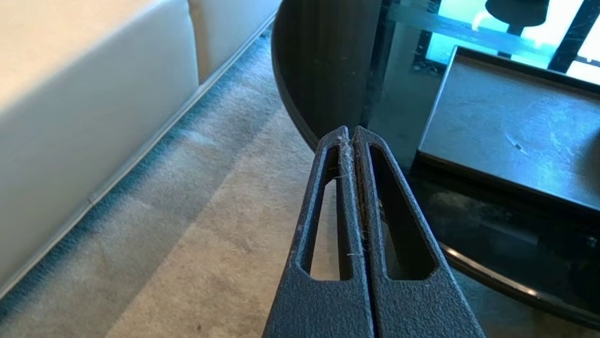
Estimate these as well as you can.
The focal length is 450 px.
How much distance separates the camera from point <186, 148> (mm)? Answer in a sentence. -> The estimated depth of point <186, 148> from the camera is 1124mm.
Say the depth of point <219, 132>. Use mm. Answer in a sentence. -> Relative to the camera, point <219, 132> sits at a depth of 1162mm.
How far off is point <509, 191> from whoever took this picture (mm)? Answer in a sentence. -> From the lens, point <509, 191> is about 481mm away.
Give an estimate of the distance between point <528, 164> and point <509, 191>. Use mm. Answer in a sentence. -> Measured point to point, point <528, 164> and point <509, 191> are 55mm apart.
Can you tell how far point <590, 42> is from the camera (mm)? Answer in a sentence. -> From the viewpoint of this photo, point <590, 42> is 712mm away.
